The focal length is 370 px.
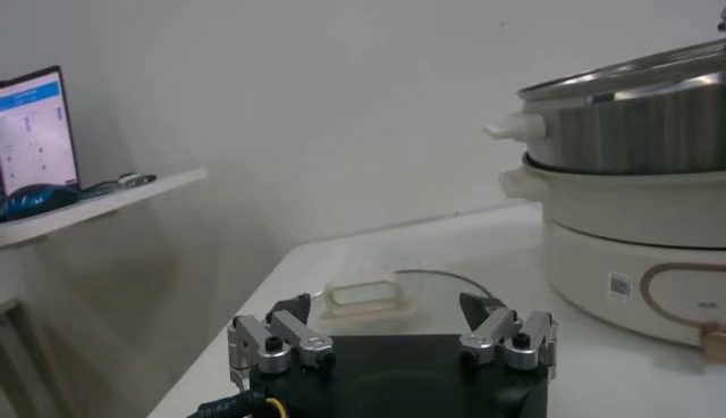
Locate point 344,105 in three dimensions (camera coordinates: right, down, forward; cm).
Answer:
(-4.3, -20.6, 71.7)

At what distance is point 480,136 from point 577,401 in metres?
0.511

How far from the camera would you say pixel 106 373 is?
1.000 meters

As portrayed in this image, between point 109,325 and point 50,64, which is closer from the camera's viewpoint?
point 50,64

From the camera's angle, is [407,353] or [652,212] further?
[652,212]

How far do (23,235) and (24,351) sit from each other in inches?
36.62

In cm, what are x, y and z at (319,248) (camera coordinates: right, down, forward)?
(-9.5, 7.1, 75.2)

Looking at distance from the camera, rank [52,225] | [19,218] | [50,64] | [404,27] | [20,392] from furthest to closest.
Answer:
[20,392] > [50,64] > [404,27] > [19,218] > [52,225]

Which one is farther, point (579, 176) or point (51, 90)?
point (51, 90)

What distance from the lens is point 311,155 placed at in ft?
2.472

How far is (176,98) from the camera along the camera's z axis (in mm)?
763

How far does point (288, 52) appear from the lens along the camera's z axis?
70.6 centimetres

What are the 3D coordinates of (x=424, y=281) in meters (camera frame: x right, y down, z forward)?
(0.080, 0.093, 0.510)

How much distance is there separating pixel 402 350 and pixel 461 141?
0.597 meters

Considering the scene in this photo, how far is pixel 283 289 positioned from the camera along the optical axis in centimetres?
60.0

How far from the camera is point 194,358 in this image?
0.940 m

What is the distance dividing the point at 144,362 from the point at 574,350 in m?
1.038

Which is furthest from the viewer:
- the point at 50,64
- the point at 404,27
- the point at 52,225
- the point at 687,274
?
the point at 50,64

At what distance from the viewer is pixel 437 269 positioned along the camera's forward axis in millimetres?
534

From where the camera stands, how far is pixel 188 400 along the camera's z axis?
14.97 inches

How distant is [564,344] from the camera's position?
1.087 feet

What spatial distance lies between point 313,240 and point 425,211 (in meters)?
0.246

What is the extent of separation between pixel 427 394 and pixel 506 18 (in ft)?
2.223
